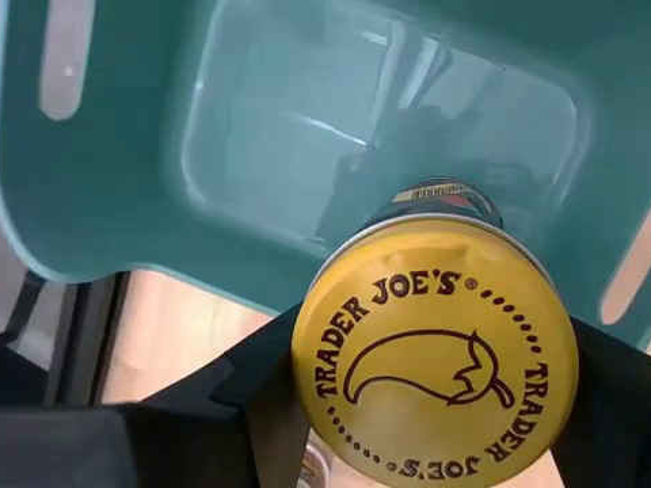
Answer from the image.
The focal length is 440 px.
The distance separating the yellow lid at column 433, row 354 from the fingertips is 1.6 in.
